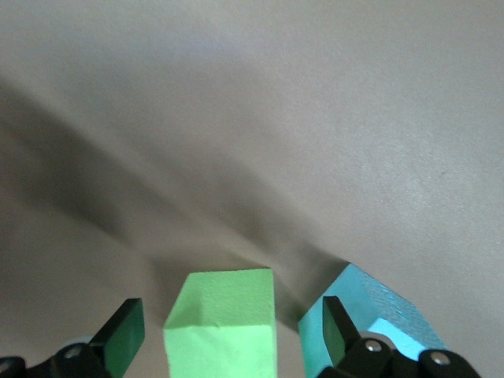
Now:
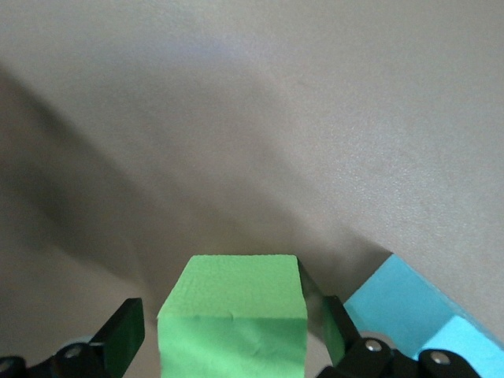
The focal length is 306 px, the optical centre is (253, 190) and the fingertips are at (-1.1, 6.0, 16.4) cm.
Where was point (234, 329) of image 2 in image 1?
[220, 336]
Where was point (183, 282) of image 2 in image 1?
[182, 298]
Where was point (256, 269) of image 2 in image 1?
[238, 284]
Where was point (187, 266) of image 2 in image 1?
[185, 283]
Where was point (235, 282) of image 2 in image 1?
[222, 296]
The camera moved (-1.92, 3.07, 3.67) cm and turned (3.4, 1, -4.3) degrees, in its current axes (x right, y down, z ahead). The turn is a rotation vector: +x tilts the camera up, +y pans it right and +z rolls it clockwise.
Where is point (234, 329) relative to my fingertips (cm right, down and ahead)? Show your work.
Match in image 1: (220, 336)
Lens distortion: small
Without the rotation = (220, 336) rotated by (-3.4, -1, 4.3) degrees = (202, 356)
Parallax in x = 202 − 234 = -32 px
Pixels from centre = 202 − 253 = -51 px
Depth = (focal length × move right − pixels from centre × move ahead) ÷ parallax = (306 × (-1.92) − (-51) × 3.67) ÷ (-32) = (-587.52 − (-187.17)) ÷ (-32) = -400.35 ÷ (-32) = 12.5 cm
Right of the camera = (x − centre x) × depth ÷ focal length = (234 − 253) × 12.5 ÷ 306 = -0.8 cm
Down from the camera = (y − centre y) × depth ÷ focal length = (329 − 190) × 12.5 ÷ 306 = 5.7 cm
From the fingertips = (right, down, depth) − fingertips = (-0.8, 5.7, 12.5) − (-1.1, 6.0, 16.4) = (0.3, -0.3, -3.9) cm
Is that point where the fingertips would close? maybe
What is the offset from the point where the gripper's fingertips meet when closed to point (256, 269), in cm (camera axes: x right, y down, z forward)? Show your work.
Match in image 1: (238, 284)
Lens distortion: small
Without the rotation = (238, 284) rotated by (-3.4, -1, 4.3) degrees = (224, 303)
Parallax in y = 303 − 269 = 34 px
Pixels from centre = 303 − 190 = 113 px
Depth = (focal length × move down − pixels from centre × move ahead) ÷ parallax = (306 × 3.07 − 113 × 3.67) ÷ 34 = (939.42 − 414.71) ÷ 34 = 524.71 ÷ 34 = 15.4 cm
Right of the camera = (x − centre x) × depth ÷ focal length = (256 − 253) × 15.4 ÷ 306 = 0.2 cm
Down from the camera = (y − centre y) × depth ÷ focal length = (269 − 190) × 15.4 ÷ 306 = 4.0 cm
From the fingertips = (right, down, depth) − fingertips = (0.2, 4.0, 15.4) − (-1.1, 6.0, 16.4) = (1.3, -2.0, -1.0) cm
Is that point where the fingertips would close? no
